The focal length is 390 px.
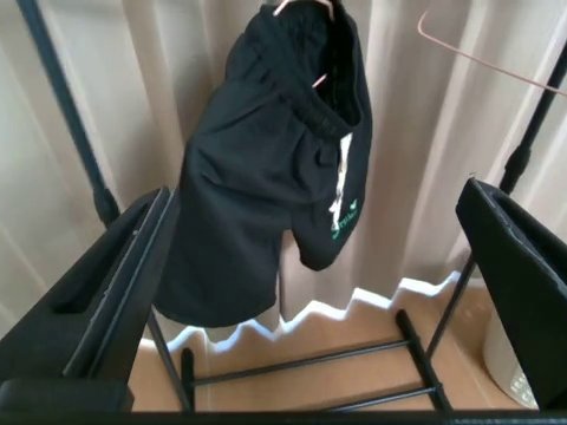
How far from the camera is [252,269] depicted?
1.913ft

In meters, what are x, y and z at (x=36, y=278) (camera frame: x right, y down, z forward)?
(-0.663, 0.175, 1.042)

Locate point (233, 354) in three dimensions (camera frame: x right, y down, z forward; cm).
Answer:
(-16.8, 47.3, 129.2)

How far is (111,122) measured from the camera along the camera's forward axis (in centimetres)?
76.2

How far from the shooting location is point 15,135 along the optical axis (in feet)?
2.481

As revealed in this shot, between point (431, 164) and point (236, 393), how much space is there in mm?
889

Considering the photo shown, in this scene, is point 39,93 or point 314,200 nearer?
point 314,200

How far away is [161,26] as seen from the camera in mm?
657

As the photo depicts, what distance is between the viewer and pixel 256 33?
422 millimetres

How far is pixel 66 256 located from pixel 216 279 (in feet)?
2.099

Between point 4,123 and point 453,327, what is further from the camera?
point 453,327

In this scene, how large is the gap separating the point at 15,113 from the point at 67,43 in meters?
0.181

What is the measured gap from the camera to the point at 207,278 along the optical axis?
561 millimetres

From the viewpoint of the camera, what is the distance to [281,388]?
1.211m

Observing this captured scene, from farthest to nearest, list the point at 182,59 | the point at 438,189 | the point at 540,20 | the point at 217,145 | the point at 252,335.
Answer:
the point at 252,335 > the point at 438,189 > the point at 540,20 > the point at 182,59 > the point at 217,145

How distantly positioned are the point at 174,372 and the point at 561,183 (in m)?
1.277

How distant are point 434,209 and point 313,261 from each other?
59.3 centimetres

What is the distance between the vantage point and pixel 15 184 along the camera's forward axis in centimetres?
83.3

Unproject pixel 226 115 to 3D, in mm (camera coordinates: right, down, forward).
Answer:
(-62, -105, 416)

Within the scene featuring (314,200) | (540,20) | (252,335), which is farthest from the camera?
(252,335)

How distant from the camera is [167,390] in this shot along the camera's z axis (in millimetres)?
1202

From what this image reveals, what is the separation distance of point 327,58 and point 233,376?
1016 mm

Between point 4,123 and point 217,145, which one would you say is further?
point 4,123
